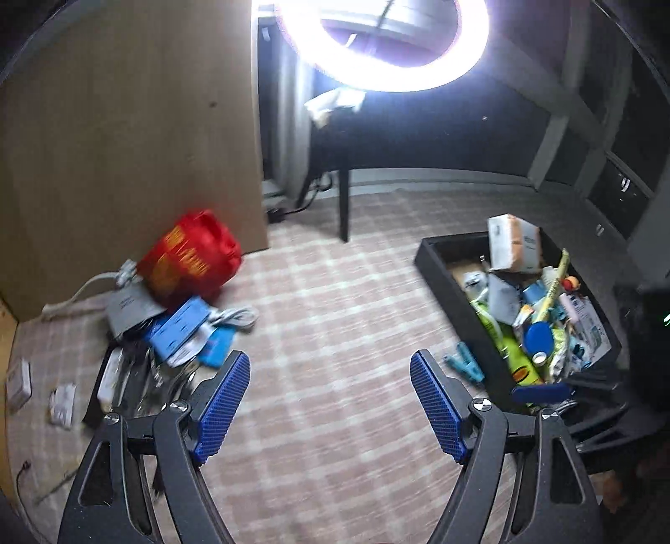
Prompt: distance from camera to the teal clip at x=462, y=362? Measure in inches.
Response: 10.1

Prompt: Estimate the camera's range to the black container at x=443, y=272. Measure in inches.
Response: 11.6

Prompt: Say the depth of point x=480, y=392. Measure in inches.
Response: 9.3

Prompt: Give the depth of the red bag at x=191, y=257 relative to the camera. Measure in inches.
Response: 9.7

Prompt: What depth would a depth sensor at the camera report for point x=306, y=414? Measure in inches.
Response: 8.5

